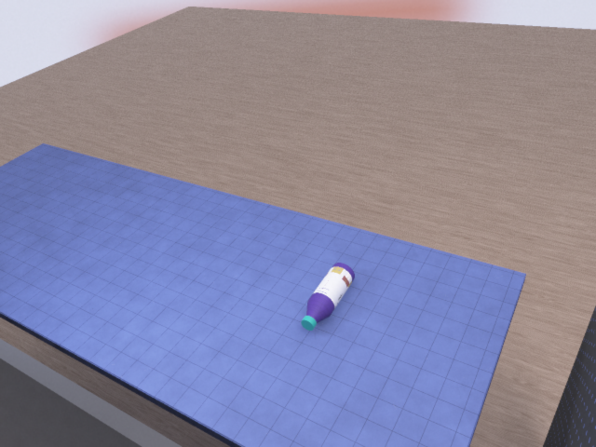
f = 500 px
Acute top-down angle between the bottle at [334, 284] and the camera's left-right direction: 60°
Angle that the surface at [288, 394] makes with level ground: 0°
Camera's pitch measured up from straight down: 53°
